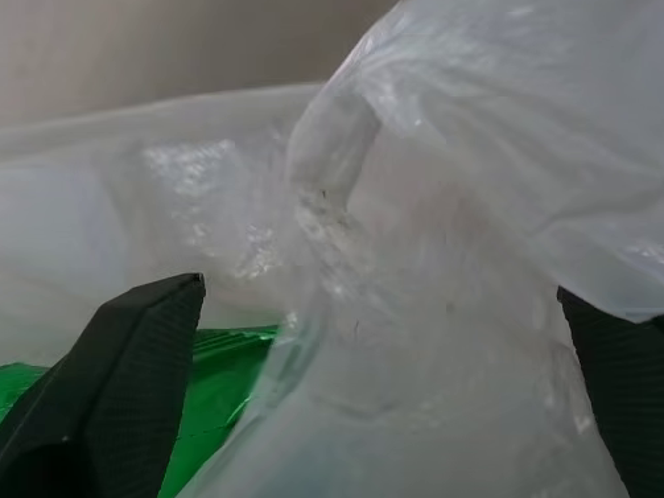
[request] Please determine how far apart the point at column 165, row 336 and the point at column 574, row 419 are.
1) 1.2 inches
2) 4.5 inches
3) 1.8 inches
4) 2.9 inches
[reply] 4
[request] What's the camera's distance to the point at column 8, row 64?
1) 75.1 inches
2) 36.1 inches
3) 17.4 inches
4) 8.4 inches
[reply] 4
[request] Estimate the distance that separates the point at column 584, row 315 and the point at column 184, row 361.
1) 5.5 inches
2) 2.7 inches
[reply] 2
